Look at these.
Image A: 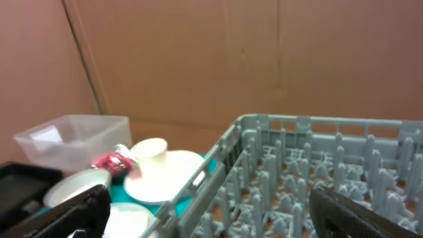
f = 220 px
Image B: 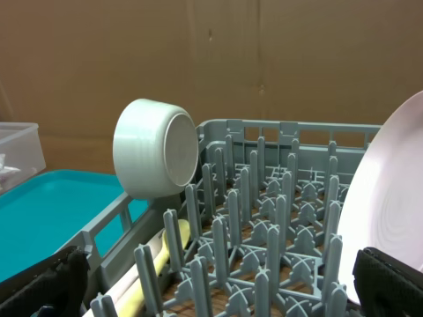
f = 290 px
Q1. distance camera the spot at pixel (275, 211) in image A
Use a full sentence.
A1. The camera sees the spot at pixel (275, 211) in image A at a depth of 36.2 cm.

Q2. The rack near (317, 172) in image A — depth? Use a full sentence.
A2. The rack near (317, 172) in image A lies at roughly 43.2 cm from the camera.

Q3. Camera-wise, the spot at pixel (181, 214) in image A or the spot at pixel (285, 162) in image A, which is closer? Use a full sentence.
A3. Between the spot at pixel (181, 214) in image A and the spot at pixel (285, 162) in image A, the lens is nearest to the spot at pixel (181, 214) in image A.

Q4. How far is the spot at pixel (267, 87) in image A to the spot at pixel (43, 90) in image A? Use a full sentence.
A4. The 3D distance between the spot at pixel (267, 87) in image A and the spot at pixel (43, 90) in image A comes to 90.6 cm.

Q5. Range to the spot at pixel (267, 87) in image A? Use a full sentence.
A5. Relative to the camera, the spot at pixel (267, 87) in image A sits at a depth of 61.9 cm.

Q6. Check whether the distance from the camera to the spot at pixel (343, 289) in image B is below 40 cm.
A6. yep

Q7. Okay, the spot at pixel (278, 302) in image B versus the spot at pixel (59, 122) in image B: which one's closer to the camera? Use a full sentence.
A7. For the spot at pixel (278, 302) in image B versus the spot at pixel (59, 122) in image B, closer to the camera is the spot at pixel (278, 302) in image B.

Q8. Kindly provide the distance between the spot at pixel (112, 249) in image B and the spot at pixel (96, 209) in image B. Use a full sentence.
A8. The distance separating the spot at pixel (112, 249) in image B and the spot at pixel (96, 209) in image B is roughly 19.4 cm.

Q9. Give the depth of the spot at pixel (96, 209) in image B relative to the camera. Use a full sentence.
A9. Along the camera's viewing axis, the spot at pixel (96, 209) in image B is 46.6 cm out.

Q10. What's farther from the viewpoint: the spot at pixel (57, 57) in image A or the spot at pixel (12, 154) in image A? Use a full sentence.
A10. Seen from the camera, of the spot at pixel (57, 57) in image A and the spot at pixel (12, 154) in image A the further one is the spot at pixel (57, 57) in image A.

